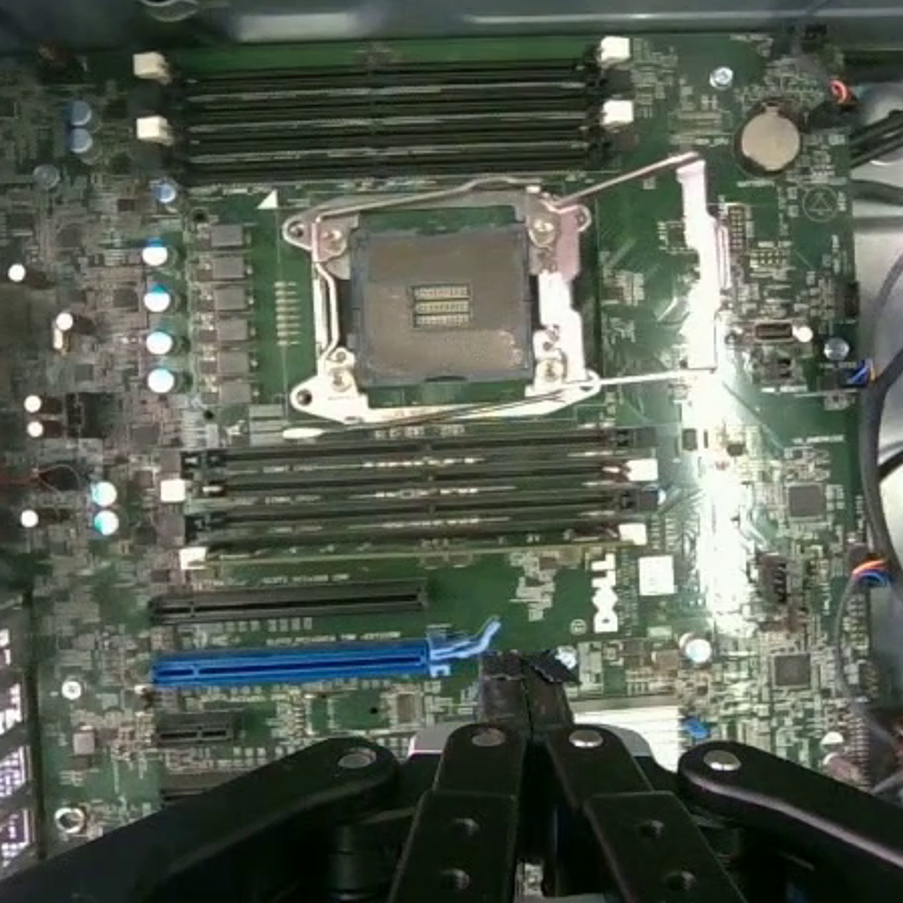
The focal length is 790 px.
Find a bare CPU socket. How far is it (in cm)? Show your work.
Position in the image: (437, 308)
Edges: (354, 309), (530, 301)
Apparent span = √((530 - 354)² + (309 - 301)²) = 176 px
True span ≈ 5.9 cm
Distance = focal length · true span / apparent span = 790 · 5.9 / 176 = 26.5 cm
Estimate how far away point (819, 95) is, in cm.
27.0
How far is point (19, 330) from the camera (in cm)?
25.3
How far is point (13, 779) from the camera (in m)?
0.252
